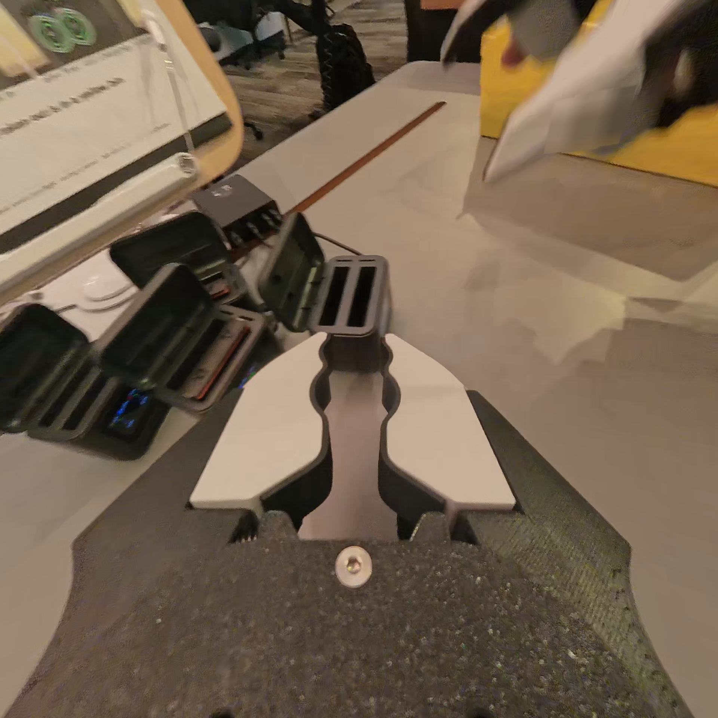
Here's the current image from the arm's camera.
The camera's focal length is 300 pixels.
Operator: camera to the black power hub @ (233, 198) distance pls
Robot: Roughly 0.349 m.
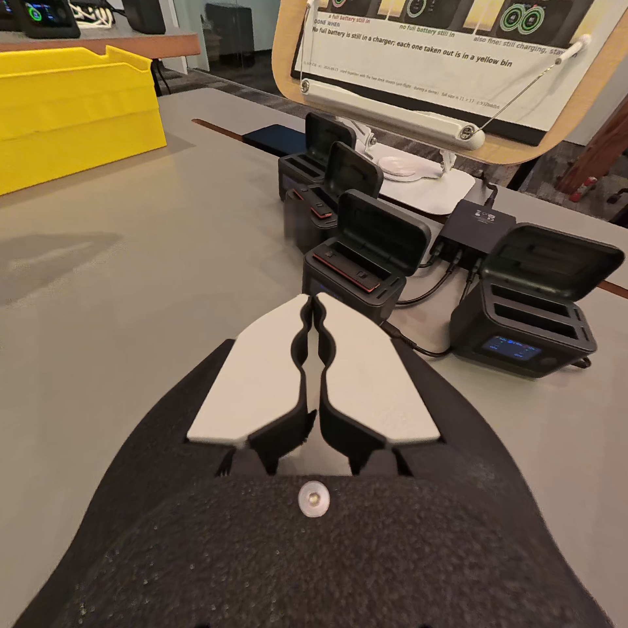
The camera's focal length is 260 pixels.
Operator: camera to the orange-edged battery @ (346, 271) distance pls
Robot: Roughly 0.194 m.
